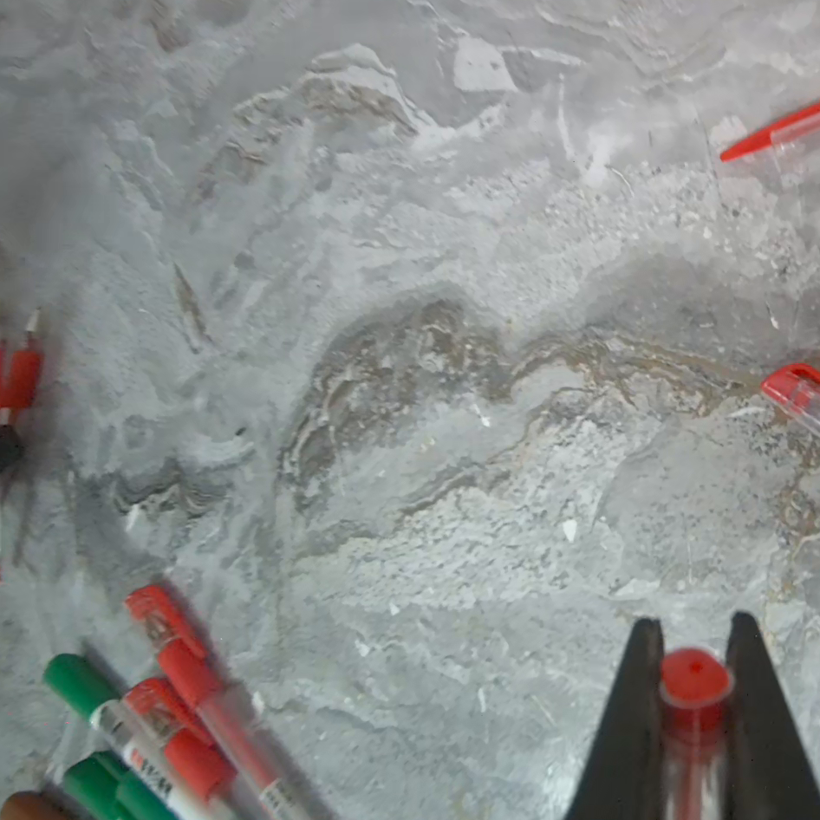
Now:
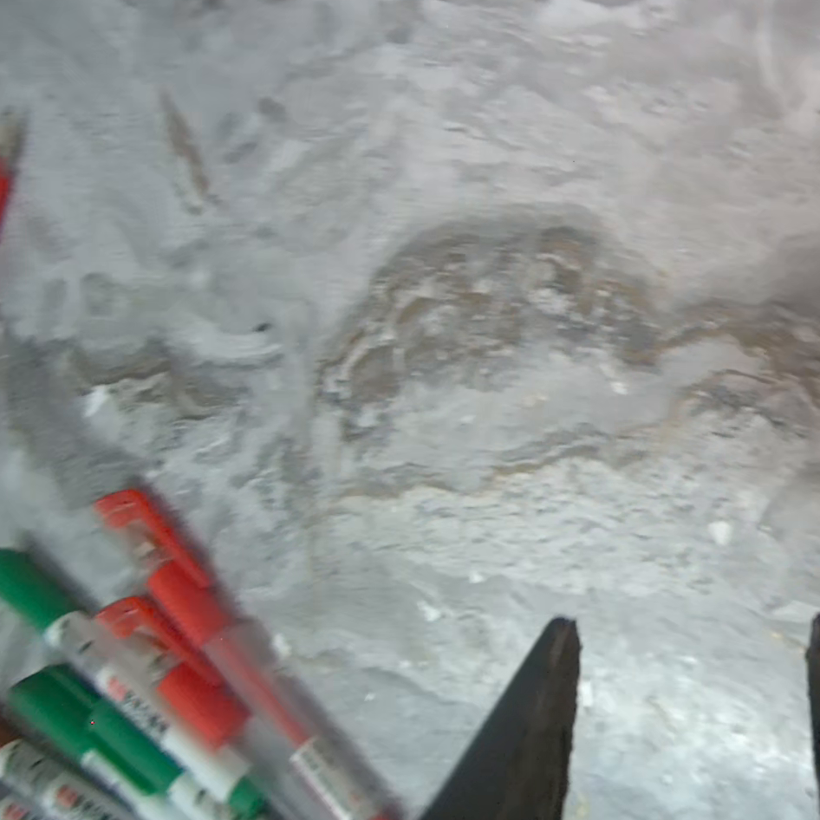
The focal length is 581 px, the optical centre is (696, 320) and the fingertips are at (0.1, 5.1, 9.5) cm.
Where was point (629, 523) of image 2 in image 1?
[502, 537]
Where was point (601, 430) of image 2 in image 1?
[475, 460]
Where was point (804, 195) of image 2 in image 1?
[602, 233]
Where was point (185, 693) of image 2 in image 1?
[184, 753]
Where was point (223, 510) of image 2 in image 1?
[216, 589]
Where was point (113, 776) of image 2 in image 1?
out of view
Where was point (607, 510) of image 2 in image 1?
[484, 528]
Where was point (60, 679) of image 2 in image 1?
[100, 760]
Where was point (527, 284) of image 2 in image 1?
[416, 352]
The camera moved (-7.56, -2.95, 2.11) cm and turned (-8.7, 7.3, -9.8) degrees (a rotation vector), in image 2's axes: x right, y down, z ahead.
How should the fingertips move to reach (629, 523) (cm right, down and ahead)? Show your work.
In image 1: (502, 537)
Lens distortion: small
With the camera's turn undone = (502, 537) rotated by (8.7, -7.3, 9.8) degrees = (398, 408)
Parallax in x = 398 - 629 = -231 px
Pixels from centre = 398 - 696 = -298 px
Depth = (focal length × move right - pixels from centre × move ahead) / parallax = (581 × (-7.56) - (-298) × 2.11) / (-231) = (-4392.36 - (-628.78)) / (-231) = -3763.58 / (-231) = 16.3 cm
Right of the camera ≈ -1.9 cm
Down from the camera ≈ 5.3 cm
From the fingertips = (right, down, depth) - fingertips = (-1.9, 5.3, 16.3) - (0.1, 5.1, 9.5) = (-2.0, 0.2, 6.8) cm
Between the fingers? no
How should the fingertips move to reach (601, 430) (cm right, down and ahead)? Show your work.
In image 1: (475, 460)
Lens distortion: small
With the camera's turn undone = (475, 460) rotated by (8.7, -7.3, 9.8) degrees = (377, 328)
Parallax in x = 377 - 601 = -224 px
Pixels from centre = 377 - 696 = -319 px
Depth = (focal length × move right - pixels from centre × move ahead) / parallax = (581 × (-7.56) - (-319) × 2.11) / (-224) = (-4392.36 - (-673.09)) / (-224) = -3719.27 / (-224) = 16.6 cm
Right of the camera ≈ -2.7 cm
Down from the camera ≈ 2.9 cm
From the fingertips = (right, down, depth) - fingertips = (-2.7, 2.9, 16.6) - (0.1, 5.1, 9.5) = (-2.8, -2.2, 7.1) cm
Between the fingers? no
